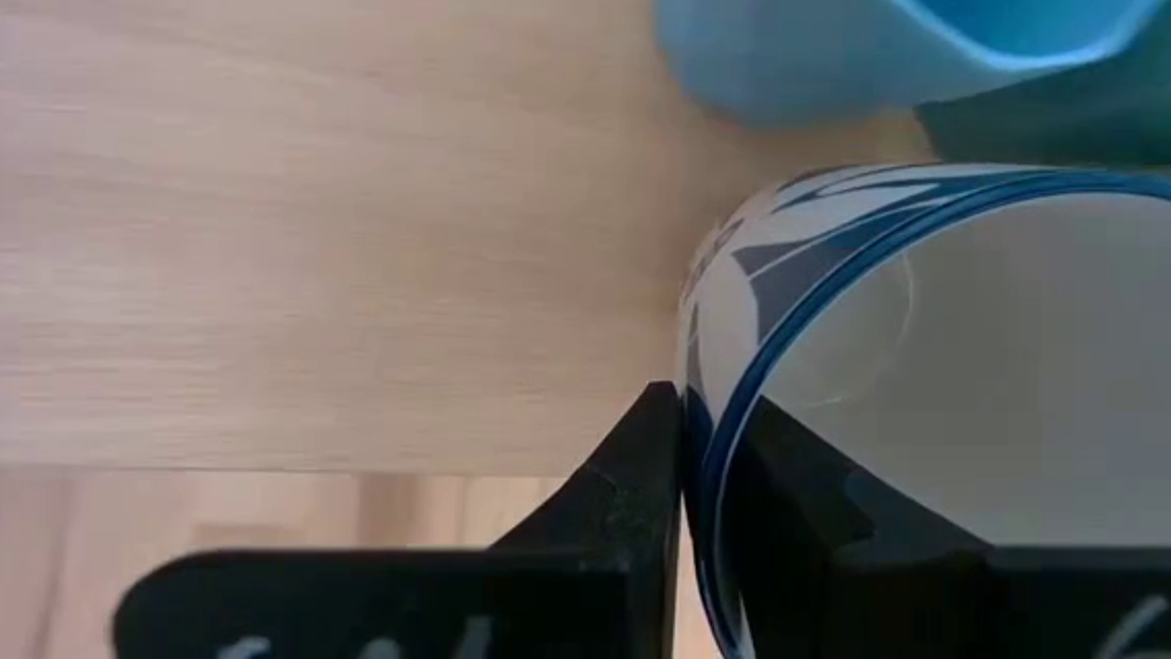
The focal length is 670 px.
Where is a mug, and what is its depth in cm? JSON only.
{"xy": [836, 17], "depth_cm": 12.4}
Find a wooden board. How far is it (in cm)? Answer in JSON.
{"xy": [365, 176], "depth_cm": 17.9}
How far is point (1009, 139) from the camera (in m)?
0.20
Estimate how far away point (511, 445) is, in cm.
19.3
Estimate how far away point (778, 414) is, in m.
0.09
